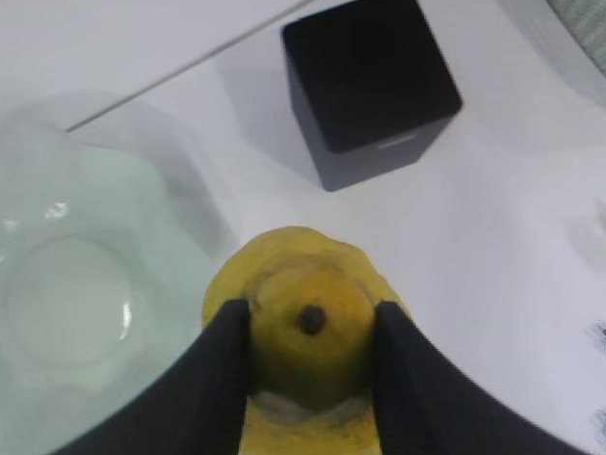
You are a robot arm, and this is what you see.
* **measured distance the spot at [276, 76] to the spot at [410, 436] (cm):** 30.5
* **the spot at [301, 413] or the spot at [410, 436] in front:** spot at [410, 436]
* **how much farther the spot at [345, 139] is than the spot at [339, 359] (cm):** 13.5
* **nearer to lens (the spot at [276, 76] / the spot at [276, 405]):** spot at [276, 405]
* **the spot at [163, 307] z-depth (cm):** 33.0
